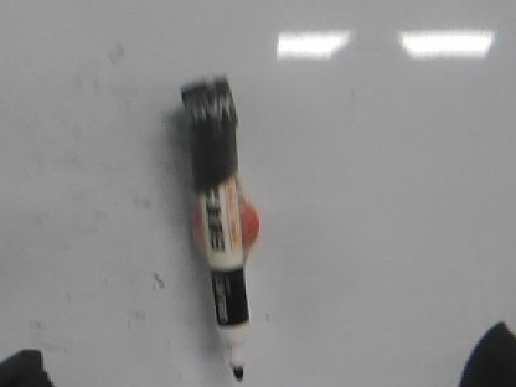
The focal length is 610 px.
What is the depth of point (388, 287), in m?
0.299
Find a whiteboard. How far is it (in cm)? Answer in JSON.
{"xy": [443, 194], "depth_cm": 28.5}
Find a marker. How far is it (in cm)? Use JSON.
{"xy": [209, 103], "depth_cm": 24.3}
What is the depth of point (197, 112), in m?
0.243
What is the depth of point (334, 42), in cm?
26.4
